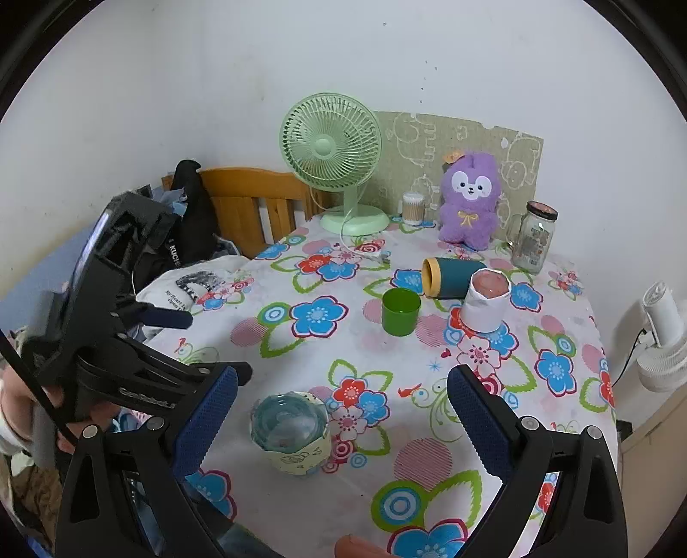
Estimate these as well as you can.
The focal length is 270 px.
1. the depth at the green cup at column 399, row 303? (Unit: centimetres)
36.5
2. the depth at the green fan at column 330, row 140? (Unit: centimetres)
44.5
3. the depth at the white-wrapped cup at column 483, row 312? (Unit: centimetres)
32.5
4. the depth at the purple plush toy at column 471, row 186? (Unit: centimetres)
49.0
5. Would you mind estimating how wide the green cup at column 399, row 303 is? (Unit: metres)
0.047
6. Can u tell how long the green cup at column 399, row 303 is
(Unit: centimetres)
6.7
